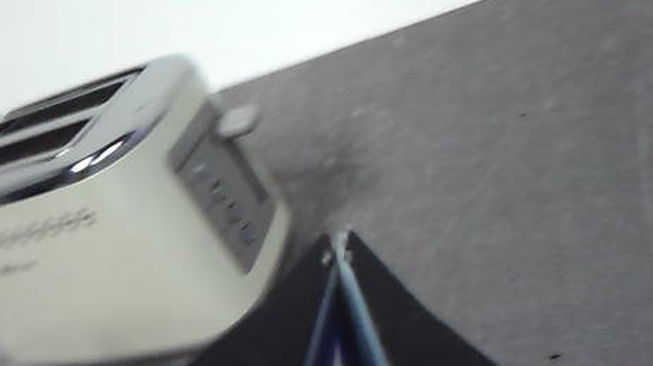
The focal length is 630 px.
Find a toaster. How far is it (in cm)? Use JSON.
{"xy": [107, 223], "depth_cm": 38.3}
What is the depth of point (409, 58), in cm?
72.7
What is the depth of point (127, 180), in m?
0.375
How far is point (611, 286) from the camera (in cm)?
36.3
